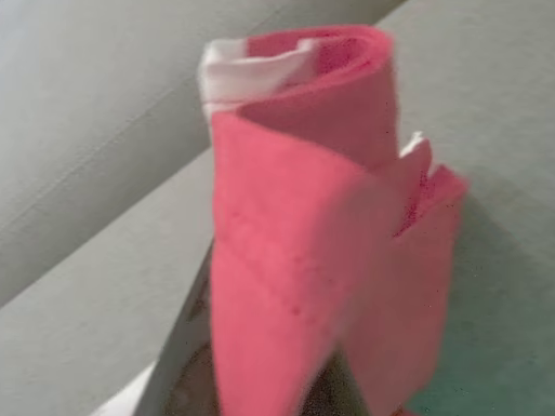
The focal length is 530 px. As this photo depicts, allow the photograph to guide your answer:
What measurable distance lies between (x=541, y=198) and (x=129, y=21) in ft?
1.655

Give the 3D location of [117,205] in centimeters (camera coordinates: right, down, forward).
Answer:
(-15.9, -0.2, 52.3)

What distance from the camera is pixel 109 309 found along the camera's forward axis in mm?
282

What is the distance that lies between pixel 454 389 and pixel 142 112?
0.408 metres

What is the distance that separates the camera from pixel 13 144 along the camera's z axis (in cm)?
56.1

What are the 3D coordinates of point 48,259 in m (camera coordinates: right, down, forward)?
(-0.234, 0.053, 0.532)

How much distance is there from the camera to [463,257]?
194mm

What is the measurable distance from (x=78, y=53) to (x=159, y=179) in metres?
0.201

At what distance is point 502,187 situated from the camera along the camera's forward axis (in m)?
0.203

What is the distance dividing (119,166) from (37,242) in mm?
117

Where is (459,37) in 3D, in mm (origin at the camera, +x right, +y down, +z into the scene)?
(92, -87, 274)

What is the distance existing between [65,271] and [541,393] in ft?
0.921

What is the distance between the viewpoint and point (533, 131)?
0.696ft

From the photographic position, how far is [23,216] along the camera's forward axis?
51.9cm

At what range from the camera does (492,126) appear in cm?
22.3

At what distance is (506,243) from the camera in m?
0.189

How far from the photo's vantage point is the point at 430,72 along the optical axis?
267 mm
